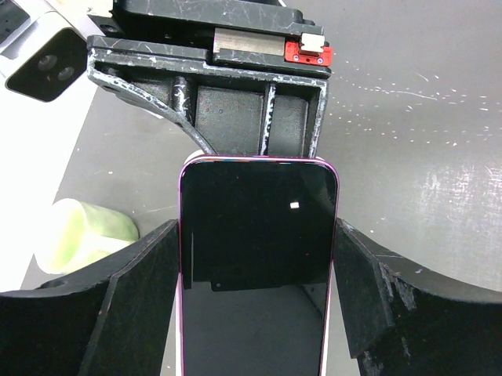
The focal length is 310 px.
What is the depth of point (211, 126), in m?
0.142
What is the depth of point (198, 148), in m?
0.414
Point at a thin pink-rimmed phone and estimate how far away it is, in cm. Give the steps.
Position in the image: (259, 215)
Endpoints: (180, 265), (330, 269)
Apparent span = √((330 − 180)² + (269 − 265)²) = 150 px
Physical span ≈ 6.8 cm
Distance = focal length × physical span / apparent span = 310 × 6.8 / 150 = 14.1 cm
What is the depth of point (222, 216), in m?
0.132
